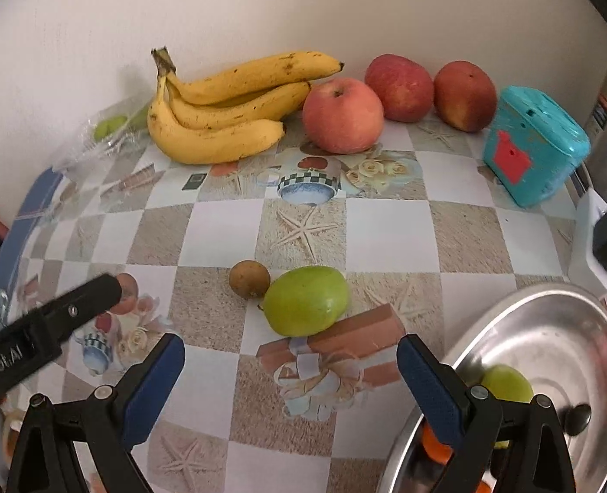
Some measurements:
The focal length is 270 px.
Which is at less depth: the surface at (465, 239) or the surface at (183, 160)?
That would be the surface at (465, 239).
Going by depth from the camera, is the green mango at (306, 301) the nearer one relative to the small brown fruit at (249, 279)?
Yep
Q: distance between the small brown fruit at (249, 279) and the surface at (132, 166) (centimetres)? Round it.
Straight line: 27 centimetres.
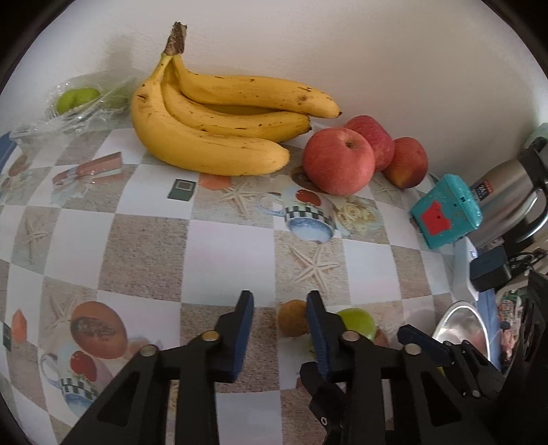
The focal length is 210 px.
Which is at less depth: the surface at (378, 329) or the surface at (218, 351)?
That would be the surface at (218, 351).
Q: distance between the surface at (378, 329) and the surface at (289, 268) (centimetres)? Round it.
Straight line: 10 centimetres.
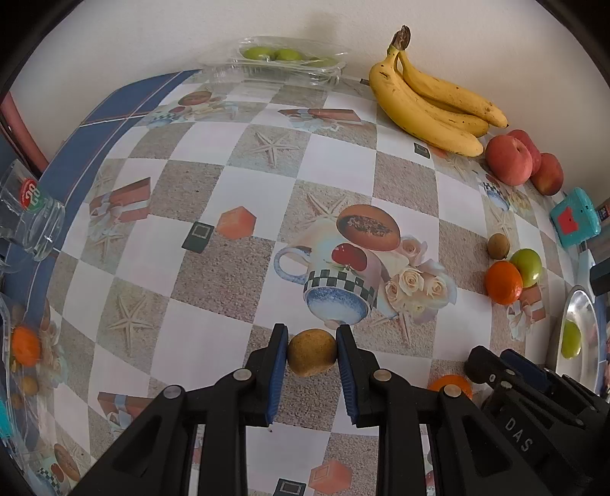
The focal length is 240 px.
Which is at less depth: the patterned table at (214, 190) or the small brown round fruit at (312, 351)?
That would be the small brown round fruit.
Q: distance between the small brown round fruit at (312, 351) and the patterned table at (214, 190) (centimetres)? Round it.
Straight line: 15 centimetres.
